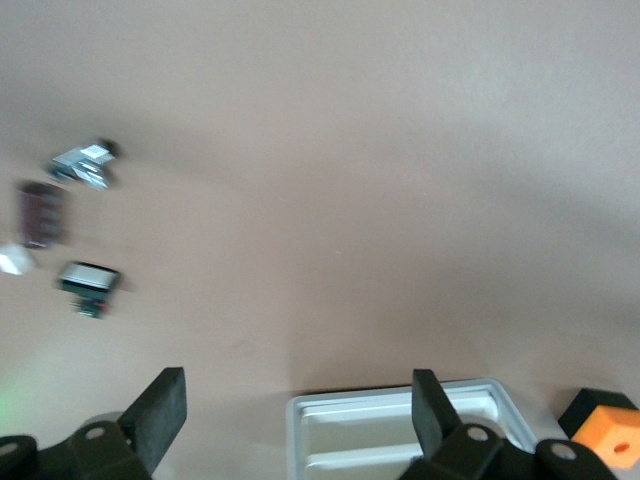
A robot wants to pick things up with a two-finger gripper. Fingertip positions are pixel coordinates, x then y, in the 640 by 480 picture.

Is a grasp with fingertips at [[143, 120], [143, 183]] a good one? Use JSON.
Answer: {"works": false, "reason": "misses"}

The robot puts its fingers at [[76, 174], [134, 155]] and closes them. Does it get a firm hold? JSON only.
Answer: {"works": false, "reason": "finger_hits_object"}

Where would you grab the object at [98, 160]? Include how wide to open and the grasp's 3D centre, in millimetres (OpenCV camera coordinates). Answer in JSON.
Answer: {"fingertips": [[66, 137], [111, 195]], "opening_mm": 63, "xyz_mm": [-221, -73, 364]}

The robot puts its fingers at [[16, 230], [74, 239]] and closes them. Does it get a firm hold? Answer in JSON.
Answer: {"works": true}

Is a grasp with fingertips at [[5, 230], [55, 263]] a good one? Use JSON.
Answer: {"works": false, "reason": "misses"}

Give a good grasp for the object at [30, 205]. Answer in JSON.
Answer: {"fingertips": [[18, 210], [71, 219]]}

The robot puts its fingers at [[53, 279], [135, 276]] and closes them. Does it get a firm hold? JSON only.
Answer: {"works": true}

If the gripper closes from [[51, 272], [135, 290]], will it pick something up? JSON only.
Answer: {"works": true}

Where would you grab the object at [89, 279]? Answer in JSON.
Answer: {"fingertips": [[61, 273], [123, 291]]}

